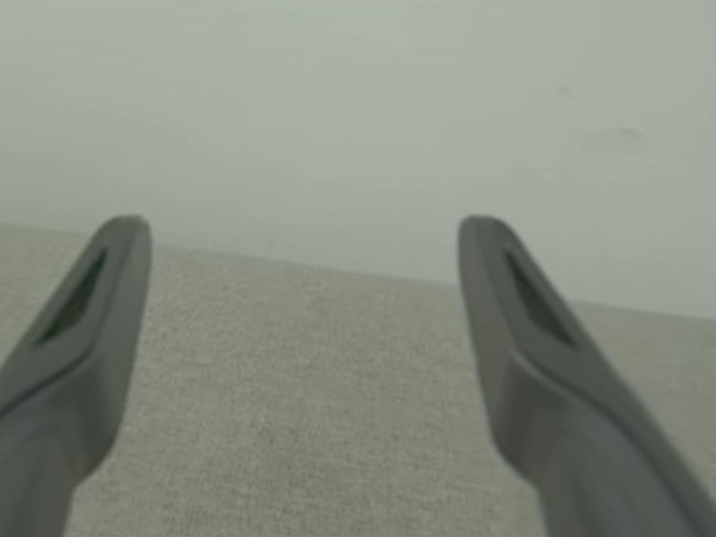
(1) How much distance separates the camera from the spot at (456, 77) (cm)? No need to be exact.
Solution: 61
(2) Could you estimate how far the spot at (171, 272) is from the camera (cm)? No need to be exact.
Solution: 48
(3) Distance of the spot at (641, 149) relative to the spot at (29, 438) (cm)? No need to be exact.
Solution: 62
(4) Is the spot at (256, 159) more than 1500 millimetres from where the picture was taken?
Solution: no
